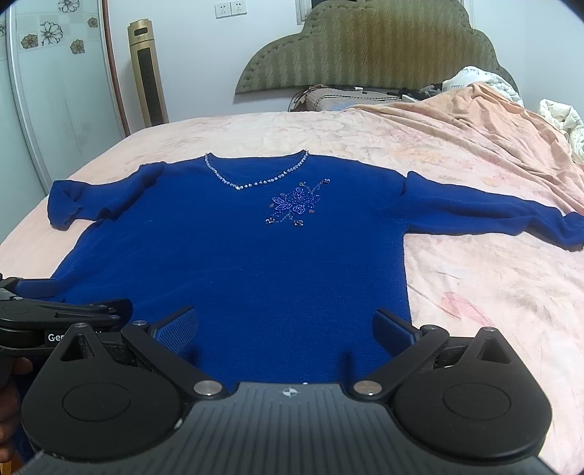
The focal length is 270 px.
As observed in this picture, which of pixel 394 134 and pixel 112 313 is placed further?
pixel 394 134

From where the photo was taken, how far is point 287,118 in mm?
688

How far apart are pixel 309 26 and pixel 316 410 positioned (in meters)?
1.64

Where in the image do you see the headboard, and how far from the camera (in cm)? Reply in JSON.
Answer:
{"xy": [369, 48], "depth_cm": 121.1}

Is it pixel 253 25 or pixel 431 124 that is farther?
pixel 253 25

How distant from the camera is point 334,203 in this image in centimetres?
33.1

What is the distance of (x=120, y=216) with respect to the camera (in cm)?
35.2

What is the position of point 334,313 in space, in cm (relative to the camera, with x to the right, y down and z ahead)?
(3.7, 5.6, 21.2)

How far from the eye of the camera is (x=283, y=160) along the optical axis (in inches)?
17.35

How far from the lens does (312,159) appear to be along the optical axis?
17.09 inches

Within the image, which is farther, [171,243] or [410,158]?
[410,158]

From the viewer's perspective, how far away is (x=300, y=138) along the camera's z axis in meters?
0.55

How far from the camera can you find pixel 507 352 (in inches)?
2.53

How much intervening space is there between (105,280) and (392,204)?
350 mm

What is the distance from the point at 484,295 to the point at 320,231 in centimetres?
18.4

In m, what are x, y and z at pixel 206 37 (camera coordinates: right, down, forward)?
(-0.462, -1.155, 1.148)

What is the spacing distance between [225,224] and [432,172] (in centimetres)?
33.7

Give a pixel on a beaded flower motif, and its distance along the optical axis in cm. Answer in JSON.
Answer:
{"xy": [294, 205], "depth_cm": 33.3}

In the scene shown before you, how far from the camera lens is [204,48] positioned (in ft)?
3.90
